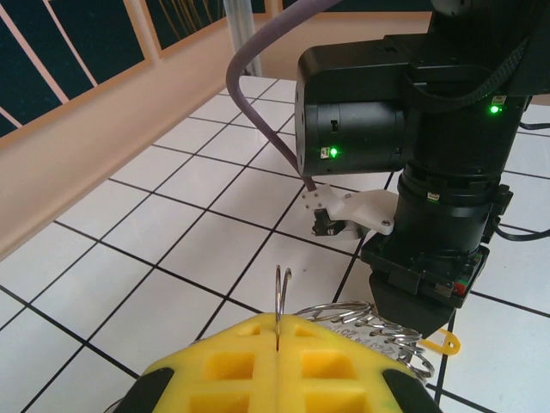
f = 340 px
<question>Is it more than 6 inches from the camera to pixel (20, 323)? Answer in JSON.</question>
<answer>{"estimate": true}</answer>
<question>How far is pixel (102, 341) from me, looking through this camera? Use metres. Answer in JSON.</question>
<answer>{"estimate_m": 0.325}</answer>
